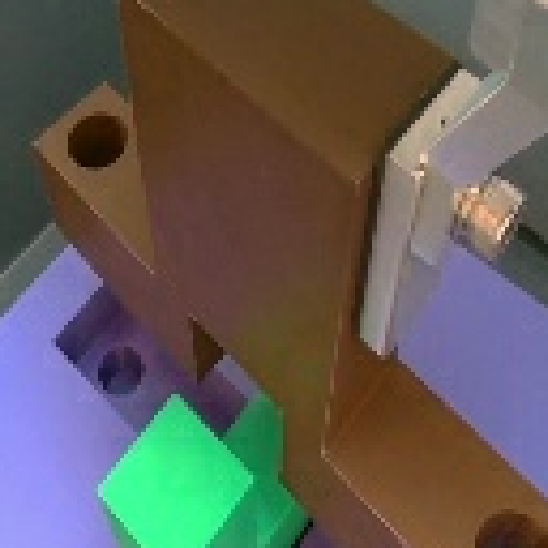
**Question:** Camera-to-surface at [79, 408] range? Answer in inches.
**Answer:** about 9.6 inches

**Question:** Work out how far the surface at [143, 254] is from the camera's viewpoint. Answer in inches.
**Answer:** about 7.6 inches

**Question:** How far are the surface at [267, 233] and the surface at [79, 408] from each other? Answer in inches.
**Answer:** about 5.4 inches

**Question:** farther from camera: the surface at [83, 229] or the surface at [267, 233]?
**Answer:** the surface at [83, 229]

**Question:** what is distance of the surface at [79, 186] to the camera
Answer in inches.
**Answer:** about 8.0 inches

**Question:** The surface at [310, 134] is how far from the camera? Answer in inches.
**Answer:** about 4.4 inches

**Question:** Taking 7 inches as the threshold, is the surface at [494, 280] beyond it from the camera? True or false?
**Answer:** true

